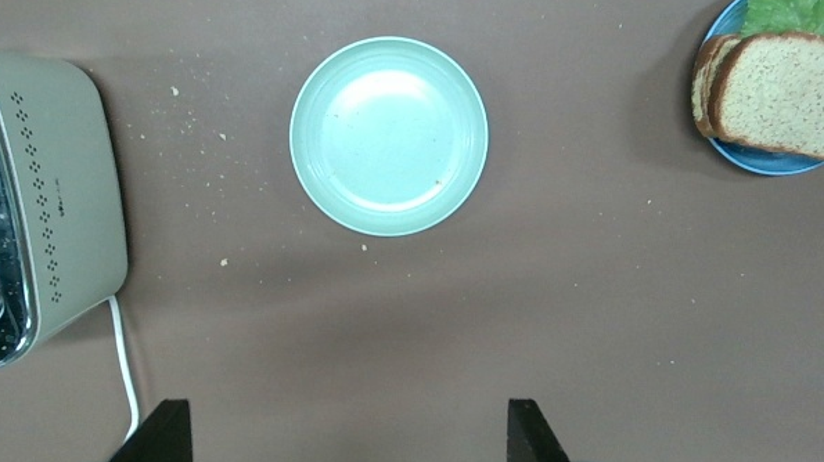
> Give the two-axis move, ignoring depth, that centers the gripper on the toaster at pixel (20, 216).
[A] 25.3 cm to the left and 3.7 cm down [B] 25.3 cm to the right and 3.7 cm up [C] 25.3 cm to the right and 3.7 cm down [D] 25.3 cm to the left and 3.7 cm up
D
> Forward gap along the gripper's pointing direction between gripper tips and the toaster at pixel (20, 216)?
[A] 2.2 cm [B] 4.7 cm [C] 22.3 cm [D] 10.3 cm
C
